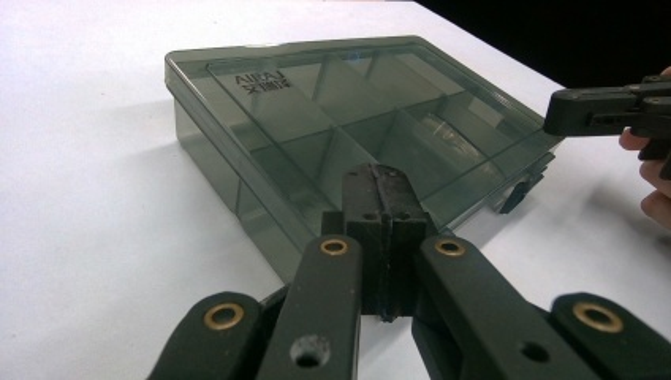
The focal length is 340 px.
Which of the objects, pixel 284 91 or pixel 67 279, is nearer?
pixel 67 279

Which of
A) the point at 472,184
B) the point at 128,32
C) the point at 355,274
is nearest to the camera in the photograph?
the point at 355,274

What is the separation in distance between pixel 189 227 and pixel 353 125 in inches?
3.46

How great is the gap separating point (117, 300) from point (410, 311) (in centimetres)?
10.1

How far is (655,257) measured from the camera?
0.229 metres

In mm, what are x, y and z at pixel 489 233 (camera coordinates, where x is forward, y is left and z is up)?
(200, -90, -25)

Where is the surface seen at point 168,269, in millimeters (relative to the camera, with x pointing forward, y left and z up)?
(132, 64, -31)

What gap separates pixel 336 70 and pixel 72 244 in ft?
0.511

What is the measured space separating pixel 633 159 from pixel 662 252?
0.143 m

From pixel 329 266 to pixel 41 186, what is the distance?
0.143m

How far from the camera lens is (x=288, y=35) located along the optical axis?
319 mm

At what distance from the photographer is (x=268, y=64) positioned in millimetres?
184

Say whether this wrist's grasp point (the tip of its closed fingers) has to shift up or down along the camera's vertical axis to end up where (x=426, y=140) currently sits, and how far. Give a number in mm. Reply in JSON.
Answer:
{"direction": "up", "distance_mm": 28}

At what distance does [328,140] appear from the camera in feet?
0.513

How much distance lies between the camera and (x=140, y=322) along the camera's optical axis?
4.58 inches

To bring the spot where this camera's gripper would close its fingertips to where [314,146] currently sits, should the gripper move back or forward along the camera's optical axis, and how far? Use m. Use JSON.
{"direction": "forward", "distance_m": 0.040}

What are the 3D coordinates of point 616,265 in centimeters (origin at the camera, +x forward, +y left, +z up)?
(21.3, -17.6, -4.7)

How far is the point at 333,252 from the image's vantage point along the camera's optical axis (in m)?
0.073

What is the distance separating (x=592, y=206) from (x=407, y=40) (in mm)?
186

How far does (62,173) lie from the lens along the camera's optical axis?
5.86 inches

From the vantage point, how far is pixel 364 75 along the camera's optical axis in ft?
0.694

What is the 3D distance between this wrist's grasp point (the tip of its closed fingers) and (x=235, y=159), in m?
0.054

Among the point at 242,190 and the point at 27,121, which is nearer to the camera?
the point at 242,190

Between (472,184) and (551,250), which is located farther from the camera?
(551,250)

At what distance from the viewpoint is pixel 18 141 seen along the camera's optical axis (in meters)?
0.154

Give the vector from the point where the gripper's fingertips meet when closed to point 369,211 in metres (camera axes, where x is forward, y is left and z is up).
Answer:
(-0.025, 0.001, -0.003)

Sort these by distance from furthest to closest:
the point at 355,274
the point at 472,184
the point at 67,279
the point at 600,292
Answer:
the point at 600,292 > the point at 472,184 > the point at 67,279 > the point at 355,274
